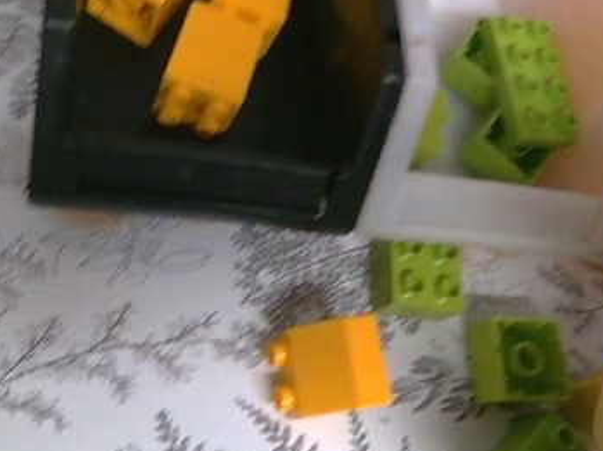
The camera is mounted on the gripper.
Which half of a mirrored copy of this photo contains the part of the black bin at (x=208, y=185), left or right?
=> right
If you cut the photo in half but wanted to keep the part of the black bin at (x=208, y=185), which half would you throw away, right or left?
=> right
